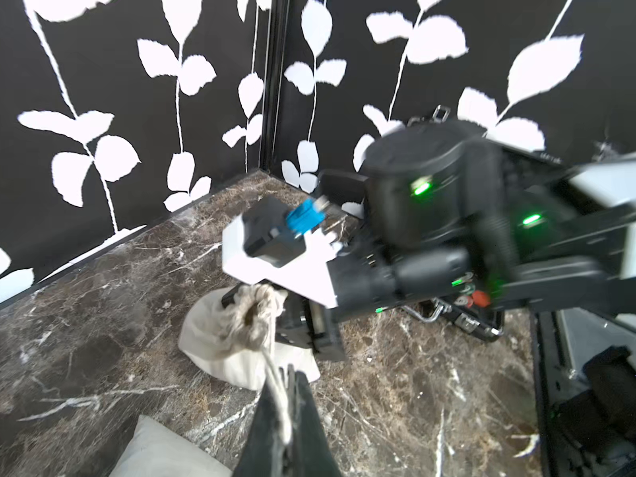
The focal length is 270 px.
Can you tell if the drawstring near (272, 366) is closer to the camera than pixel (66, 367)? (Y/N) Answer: Y
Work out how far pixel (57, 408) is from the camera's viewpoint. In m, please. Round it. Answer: It's about 0.29 m away.
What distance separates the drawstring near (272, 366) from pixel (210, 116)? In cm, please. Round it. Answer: Roughly 63 cm.
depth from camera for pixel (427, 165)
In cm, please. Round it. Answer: Depth: 16 cm.
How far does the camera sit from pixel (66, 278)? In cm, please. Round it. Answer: 40 cm.
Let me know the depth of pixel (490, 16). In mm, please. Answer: It's roughly 490 mm from the lens.
